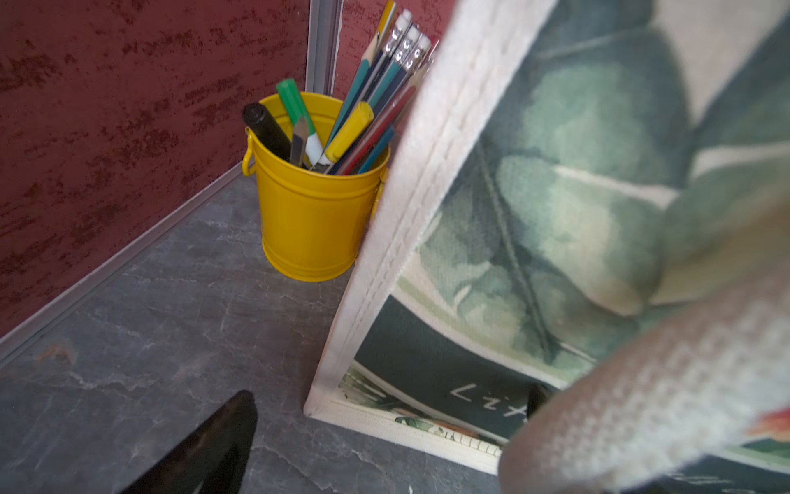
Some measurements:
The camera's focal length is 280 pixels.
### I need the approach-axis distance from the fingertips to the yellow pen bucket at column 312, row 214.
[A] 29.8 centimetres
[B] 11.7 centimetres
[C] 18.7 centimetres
B

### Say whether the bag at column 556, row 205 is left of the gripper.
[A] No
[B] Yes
A

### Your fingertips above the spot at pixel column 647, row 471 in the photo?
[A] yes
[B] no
A

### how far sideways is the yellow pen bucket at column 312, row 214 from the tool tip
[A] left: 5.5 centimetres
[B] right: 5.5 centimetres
A

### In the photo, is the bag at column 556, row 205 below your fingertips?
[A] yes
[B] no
B

